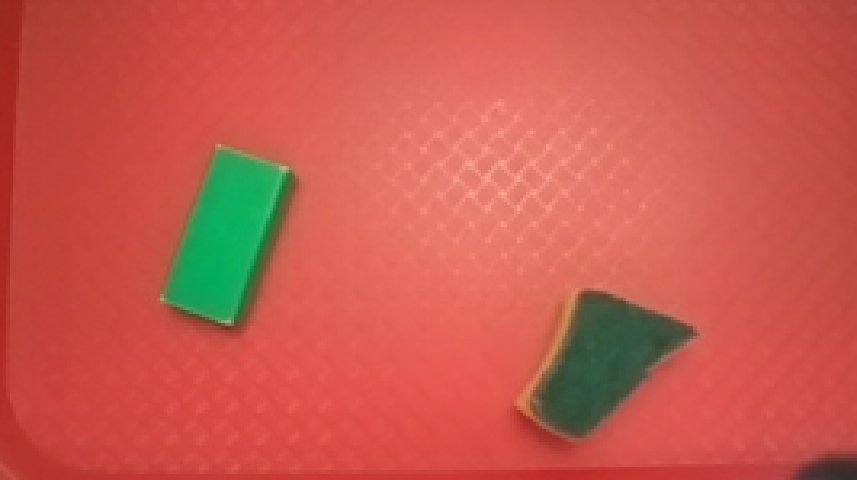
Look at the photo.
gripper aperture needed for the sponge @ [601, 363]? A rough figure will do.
3 centimetres.
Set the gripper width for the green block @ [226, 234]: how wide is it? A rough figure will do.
3 centimetres.
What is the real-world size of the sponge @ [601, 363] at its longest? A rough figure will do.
6 centimetres.
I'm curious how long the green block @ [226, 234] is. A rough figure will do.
6 centimetres.
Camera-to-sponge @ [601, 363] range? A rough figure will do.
27 centimetres.
